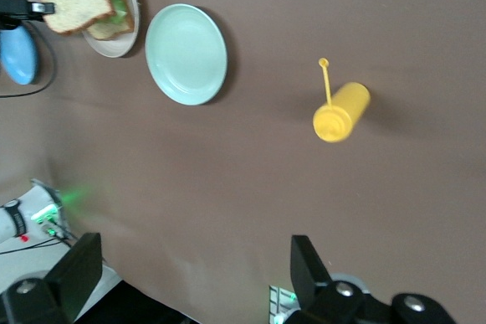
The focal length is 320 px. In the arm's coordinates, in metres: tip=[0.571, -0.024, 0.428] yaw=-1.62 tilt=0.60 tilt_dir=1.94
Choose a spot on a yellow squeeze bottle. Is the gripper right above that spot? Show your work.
Yellow squeeze bottle: at (336, 118)
Going straight down, the gripper lands at: (347, 89)
Offset right in the image ≈ 0.007 m, ignoring height (the point only appears left of the landing spot because of the viewpoint)
Offset up in the image ≈ -0.016 m
Image right, in the arm's axes = (cos(yaw), sin(yaw)) = (cos(-1.62), sin(-1.62)) = (-0.049, -0.999)
Image up, in the arm's axes = (-sin(yaw), cos(yaw)) = (0.999, -0.049)
Move = offset right × image right + offset up × image up = 0.007 × (-0.049, -0.999) + (-0.016) × (0.999, -0.049) = (-0.016, -0.006) m
Target = tip + move = (0.571, -0.024) + (-0.016, -0.006) = (0.555, -0.030) m
Length of the move = √((-0.016)² + (-0.006)²) = 0.017 m
Lined up (within 0.02 m)? 0.017 < 0.02, so yes
